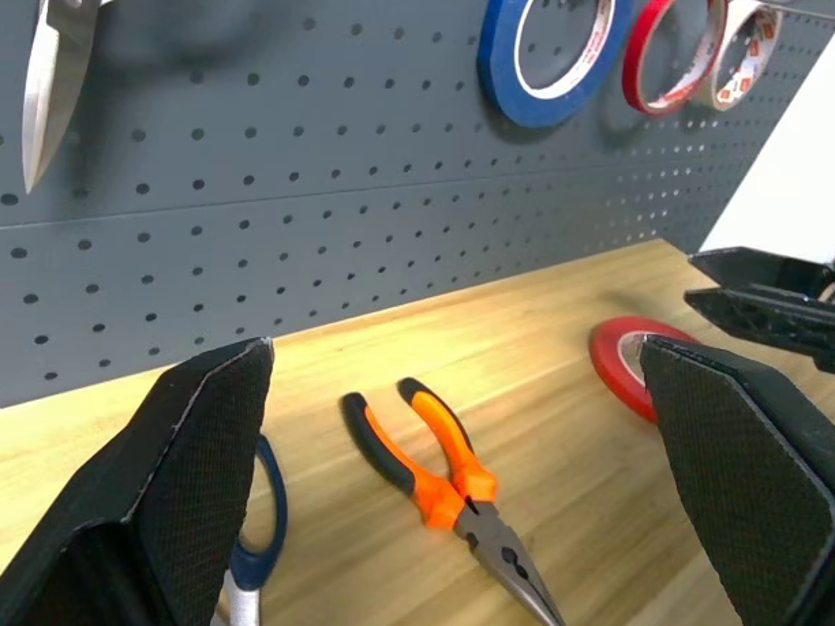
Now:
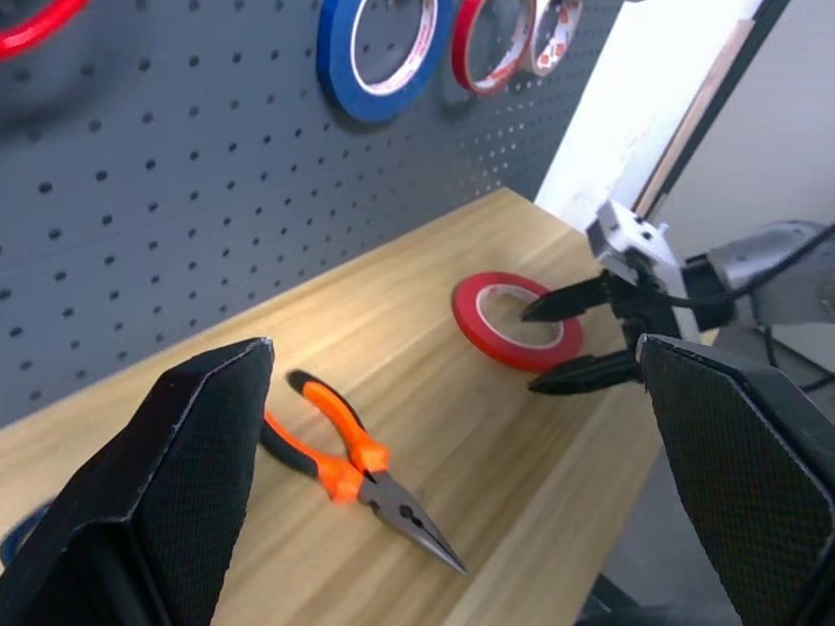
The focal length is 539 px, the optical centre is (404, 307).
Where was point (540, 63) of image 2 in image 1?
[721, 97]
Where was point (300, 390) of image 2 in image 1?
[409, 400]
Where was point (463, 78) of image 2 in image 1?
[632, 95]
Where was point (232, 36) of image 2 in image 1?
[398, 9]
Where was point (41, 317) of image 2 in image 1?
[174, 269]
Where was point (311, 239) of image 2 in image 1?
[445, 250]
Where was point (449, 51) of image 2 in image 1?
[620, 64]
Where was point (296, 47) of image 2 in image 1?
[460, 32]
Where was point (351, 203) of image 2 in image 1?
[492, 219]
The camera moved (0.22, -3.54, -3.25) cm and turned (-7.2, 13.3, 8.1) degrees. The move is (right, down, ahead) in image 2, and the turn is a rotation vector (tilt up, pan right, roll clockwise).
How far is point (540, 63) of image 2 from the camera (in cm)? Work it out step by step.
Same point in image 1: (721, 97)
Lens distortion: small
With the camera's turn undone = (721, 97) rotated by (7.2, -13.3, -8.1) degrees = (549, 6)
Shift in y = 6 - 63 = -57 px
Pixels from centre = 6 - 307 = -301 px
Depth = (focal length * move down - pixels from centre * move ahead) / shift = (539 * (-3.54) - (-301) * (-3.25)) / (-57) = (-1908.06 - 978.25) / (-57) = -2886.31 / (-57) = 50.6 cm
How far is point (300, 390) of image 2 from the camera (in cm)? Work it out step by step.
Same point in image 1: (409, 400)
Lens distortion: small
With the camera's turn undone = (409, 400) rotated by (7.2, -13.3, -8.1) degrees = (291, 340)
Shift in y = 340 - 390 = -50 px
Pixels from centre = 340 - 307 = 33 px
Depth = (focal length * move down - pixels from centre * move ahead) / shift = (539 * (-3.54) - 33 * (-3.25)) / (-50) = (-1908.06 - (-107.25)) / (-50) = -1800.81 / (-50) = 36.0 cm
